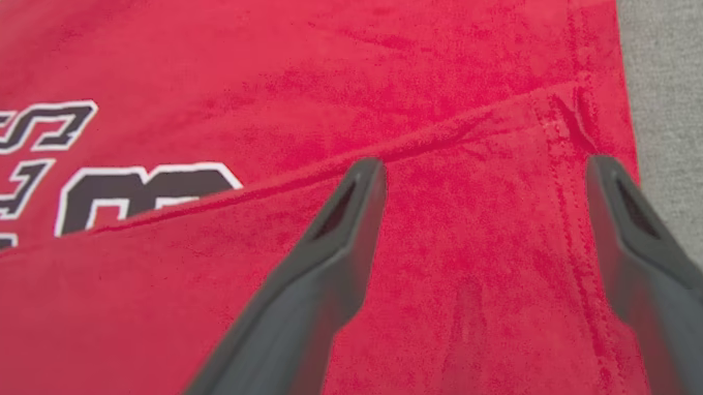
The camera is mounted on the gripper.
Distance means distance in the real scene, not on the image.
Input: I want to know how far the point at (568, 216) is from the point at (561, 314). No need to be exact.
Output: 3 cm
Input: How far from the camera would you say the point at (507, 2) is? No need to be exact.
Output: 19 cm
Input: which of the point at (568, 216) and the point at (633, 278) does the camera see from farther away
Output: The point at (568, 216)
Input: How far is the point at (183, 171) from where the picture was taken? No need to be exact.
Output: 22 cm
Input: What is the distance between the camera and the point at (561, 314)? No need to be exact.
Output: 15 cm
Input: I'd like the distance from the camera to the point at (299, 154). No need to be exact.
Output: 20 cm
